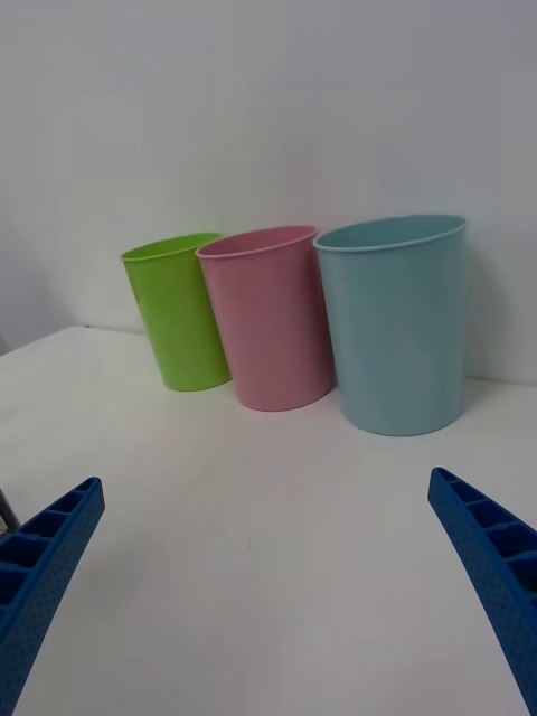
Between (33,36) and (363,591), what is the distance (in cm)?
101.8

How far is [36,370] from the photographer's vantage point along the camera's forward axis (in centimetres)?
93.4

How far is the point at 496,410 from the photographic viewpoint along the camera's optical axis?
516mm

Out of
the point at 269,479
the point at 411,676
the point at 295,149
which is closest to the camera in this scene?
the point at 411,676

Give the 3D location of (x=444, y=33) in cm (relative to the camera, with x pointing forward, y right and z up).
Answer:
(45.1, 18.8, 34.1)

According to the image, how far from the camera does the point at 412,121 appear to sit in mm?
500

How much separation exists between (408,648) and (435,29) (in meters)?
0.570

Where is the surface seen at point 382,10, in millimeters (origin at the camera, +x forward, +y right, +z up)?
(475, 129, 384)

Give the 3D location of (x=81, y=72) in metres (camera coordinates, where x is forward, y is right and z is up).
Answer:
(0.759, -0.319, 0.506)

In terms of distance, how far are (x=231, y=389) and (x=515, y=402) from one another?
39.1cm

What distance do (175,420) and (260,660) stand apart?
37.6cm

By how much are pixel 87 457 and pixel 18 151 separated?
78.4cm

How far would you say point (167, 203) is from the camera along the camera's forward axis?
781 mm

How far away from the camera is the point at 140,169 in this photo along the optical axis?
2.568ft

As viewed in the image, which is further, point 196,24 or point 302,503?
point 196,24

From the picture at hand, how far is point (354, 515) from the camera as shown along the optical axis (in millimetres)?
413

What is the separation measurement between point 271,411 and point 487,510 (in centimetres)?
49.2

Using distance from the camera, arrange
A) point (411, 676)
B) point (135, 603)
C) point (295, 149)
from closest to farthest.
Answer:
point (411, 676) < point (135, 603) < point (295, 149)

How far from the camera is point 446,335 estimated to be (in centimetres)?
45.5

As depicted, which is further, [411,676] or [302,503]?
[302,503]

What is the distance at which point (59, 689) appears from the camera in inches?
12.31

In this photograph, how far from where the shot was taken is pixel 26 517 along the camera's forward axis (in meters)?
0.497
